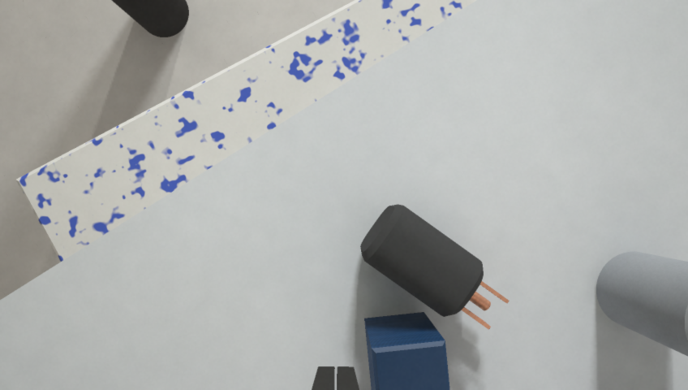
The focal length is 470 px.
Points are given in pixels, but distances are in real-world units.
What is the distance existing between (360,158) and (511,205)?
0.238 ft

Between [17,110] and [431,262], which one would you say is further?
[17,110]

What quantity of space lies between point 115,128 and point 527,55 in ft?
0.624

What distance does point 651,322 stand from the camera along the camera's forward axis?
178mm

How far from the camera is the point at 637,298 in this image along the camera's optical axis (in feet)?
0.609

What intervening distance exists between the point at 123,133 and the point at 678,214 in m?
0.256

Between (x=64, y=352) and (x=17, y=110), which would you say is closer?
(x=64, y=352)

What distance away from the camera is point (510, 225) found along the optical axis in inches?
8.42

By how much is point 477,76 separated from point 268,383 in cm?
16.9

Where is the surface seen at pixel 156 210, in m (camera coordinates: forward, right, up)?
(0.210, -0.084, -0.007)

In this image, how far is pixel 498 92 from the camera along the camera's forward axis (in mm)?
213

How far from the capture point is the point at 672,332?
16.8 cm

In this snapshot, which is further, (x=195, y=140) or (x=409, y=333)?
(x=195, y=140)

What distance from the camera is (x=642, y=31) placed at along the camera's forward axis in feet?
0.704

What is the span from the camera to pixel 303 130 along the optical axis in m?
0.211

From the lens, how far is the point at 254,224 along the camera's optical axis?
211mm

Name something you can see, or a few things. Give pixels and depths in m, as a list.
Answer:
- block [406, 353]: 0.170 m
- plug [426, 262]: 0.175 m
- cylinder [647, 296]: 0.180 m

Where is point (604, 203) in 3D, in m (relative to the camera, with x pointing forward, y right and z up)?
(0.215, 0.120, -0.004)
